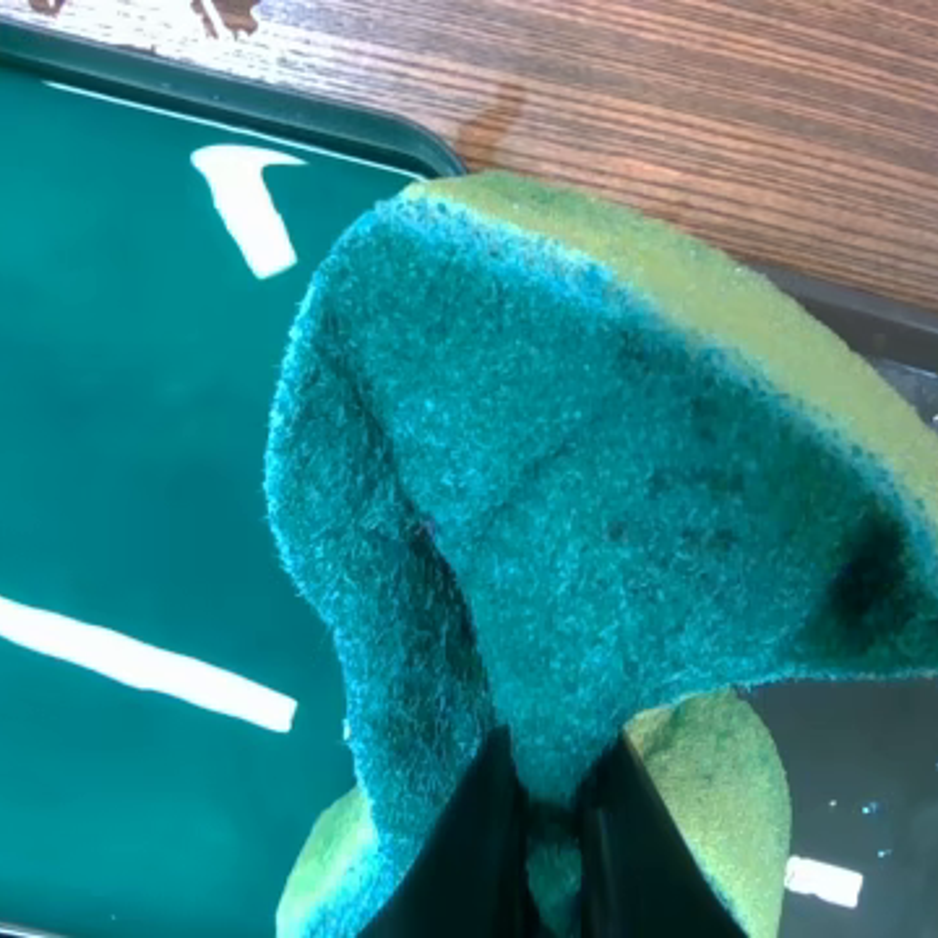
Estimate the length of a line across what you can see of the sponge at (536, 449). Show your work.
Real size ~ 5.4 cm
Edges: (425, 183), (645, 709)
Apparent size = sqrt((645 - 425)**2 + (709 - 183)**2) = 570 px
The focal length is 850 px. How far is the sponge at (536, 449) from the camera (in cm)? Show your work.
Depth = focal length * real size / apparent size = 850 * 5.4 / 570 = 8.1 cm
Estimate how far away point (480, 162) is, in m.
0.209
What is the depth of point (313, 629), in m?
0.237
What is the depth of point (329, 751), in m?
0.247
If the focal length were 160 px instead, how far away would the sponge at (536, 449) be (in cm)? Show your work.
Depth = focal length * real size / apparent size = 160 * 5.4 / 570 = 1.5 cm
